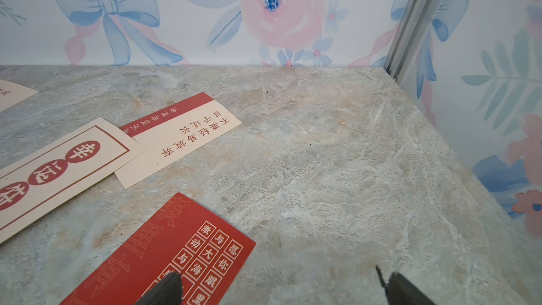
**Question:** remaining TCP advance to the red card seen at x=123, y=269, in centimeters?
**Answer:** 4.9 centimeters

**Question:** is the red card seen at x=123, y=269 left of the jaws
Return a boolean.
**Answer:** True

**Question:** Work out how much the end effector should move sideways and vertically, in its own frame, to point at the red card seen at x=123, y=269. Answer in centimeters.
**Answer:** 12.9 centimeters left and 5.4 centimeters down

